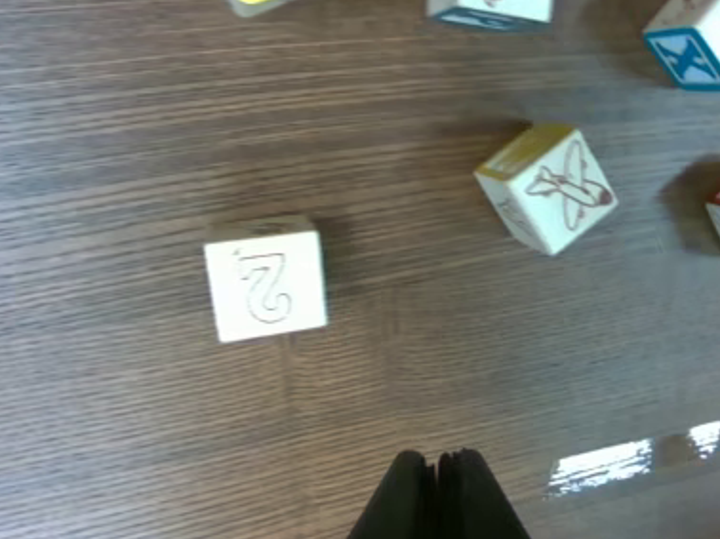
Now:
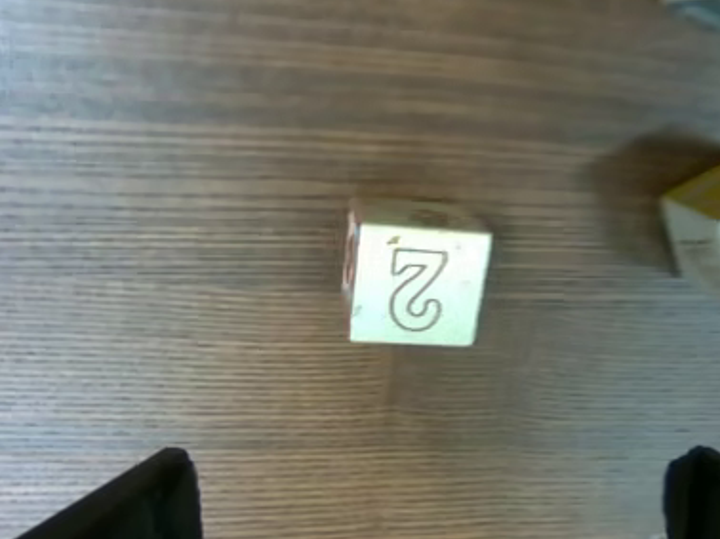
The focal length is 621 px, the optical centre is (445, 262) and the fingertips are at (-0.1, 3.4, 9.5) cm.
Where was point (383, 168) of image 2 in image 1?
[229, 197]
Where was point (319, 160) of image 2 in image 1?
[171, 201]
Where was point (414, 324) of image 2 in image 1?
[272, 317]
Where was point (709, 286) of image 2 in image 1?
[527, 236]
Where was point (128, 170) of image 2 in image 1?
[8, 242]
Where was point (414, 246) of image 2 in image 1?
[254, 253]
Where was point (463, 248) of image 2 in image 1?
[297, 246]
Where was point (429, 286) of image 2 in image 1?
[276, 283]
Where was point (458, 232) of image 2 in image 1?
[289, 234]
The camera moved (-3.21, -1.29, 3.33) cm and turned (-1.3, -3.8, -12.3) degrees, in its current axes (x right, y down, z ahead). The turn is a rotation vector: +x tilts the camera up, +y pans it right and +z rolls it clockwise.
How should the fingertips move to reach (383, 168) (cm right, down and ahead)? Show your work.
Same point in image 1: (229, 197)
Lens distortion: small
With the camera's turn undone = (229, 197) rotated by (1.3, 3.8, 12.3) degrees = (293, 145)
Disparity in x = 293 - 383 = -90 px
Pixels from centre = 293 - 445 = -152 px
Depth = (focal length * move right - pixels from centre * move ahead) / disparity = (621 * (-3.21) - (-152) * 3.33) / (-90) = (-1993.41 - (-506.16)) / (-90) = -1487.25 / (-90) = 16.5 cm
Right of the camera = (x - centre x) * depth / focal length = (383 - 445) * 16.5 / 621 = -1.6 cm
Down from the camera = (y - centre y) * depth / focal length = (168 - 262) * 16.5 / 621 = -2.5 cm
From the fingertips = (right, down, depth) - fingertips = (-1.6, -2.5, 16.5) - (-0.1, 3.4, 9.5) = (-1.5, -5.9, 7.0) cm
Would closing now pinch that exact spot? no
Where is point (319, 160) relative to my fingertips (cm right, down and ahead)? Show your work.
Same point in image 1: (171, 201)
Lens distortion: small
With the camera's turn undone = (171, 201) rotated by (1.3, 3.8, 12.3) degrees = (238, 137)
Disparity in x = 238 - 319 = -81 px
Pixels from centre = 238 - 445 = -207 px
Depth = (focal length * move right - pixels from centre * move ahead) / disparity = (621 * (-3.21) - (-207) * 3.33) / (-81) = (-1993.41 - (-689.31)) / (-81) = -1304.1 / (-81) = 16.1 cm
Right of the camera = (x - centre x) * depth / focal length = (319 - 445) * 16.1 / 621 = -3.3 cm
Down from the camera = (y - centre y) * depth / focal length = (160 - 262) * 16.1 / 621 = -2.6 cm
From the fingertips = (right, down, depth) - fingertips = (-3.3, -2.6, 16.1) - (-0.1, 3.4, 9.5) = (-3.2, -6.0, 6.6) cm
Would closing now pinch that exact spot? no
